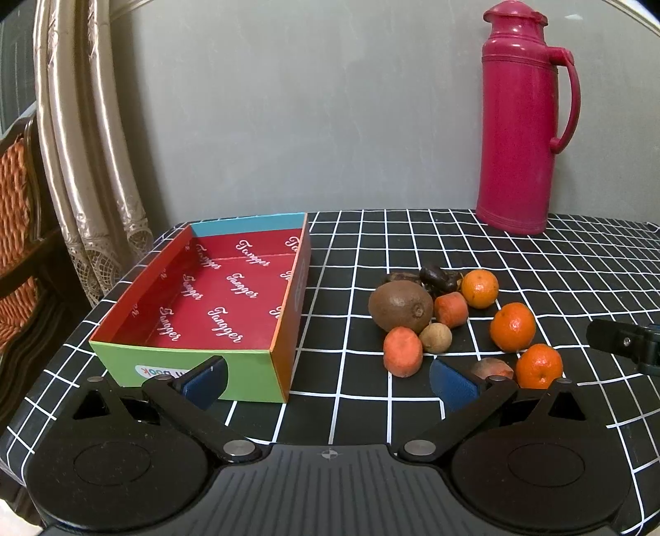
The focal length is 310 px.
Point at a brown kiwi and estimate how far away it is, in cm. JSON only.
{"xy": [404, 304], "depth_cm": 23.3}
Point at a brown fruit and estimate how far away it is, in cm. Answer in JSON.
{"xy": [486, 367], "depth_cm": 19.4}
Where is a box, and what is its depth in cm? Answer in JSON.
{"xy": [223, 289], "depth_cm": 34.5}
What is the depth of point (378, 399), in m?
0.21
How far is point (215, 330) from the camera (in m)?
0.28
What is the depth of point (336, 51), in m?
0.41
